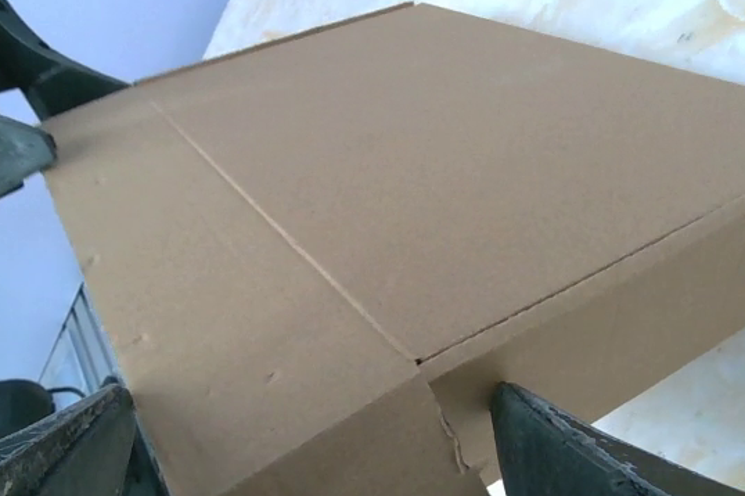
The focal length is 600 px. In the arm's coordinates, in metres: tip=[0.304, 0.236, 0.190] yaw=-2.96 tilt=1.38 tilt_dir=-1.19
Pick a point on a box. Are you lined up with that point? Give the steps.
Box: pixel (428, 204)
Where the gripper would land, going straight down: (312, 395)
Gap right in the picture ≈ 0.016 m
Gap up in the picture ≈ 0.065 m
Picture right, in the arm's axes = (cos(yaw), sin(yaw)) = (cos(-2.96), sin(-2.96)) = (-0.984, -0.181)
Picture up, in the arm's axes = (-sin(yaw), cos(yaw)) = (0.181, -0.984)
Move = gap right * picture right + gap up * picture up = 0.016 * (-0.984, -0.181) + 0.065 * (0.181, -0.984) = (-0.004, -0.067) m
Target = tip + move = (0.304, 0.236) + (-0.004, -0.067) = (0.300, 0.169) m
Distance to move = sqrt((-0.004)^2 + (-0.067)^2) = 0.067 m
Lined up (within 0.02 m)? 0.067 >= 0.02, so no
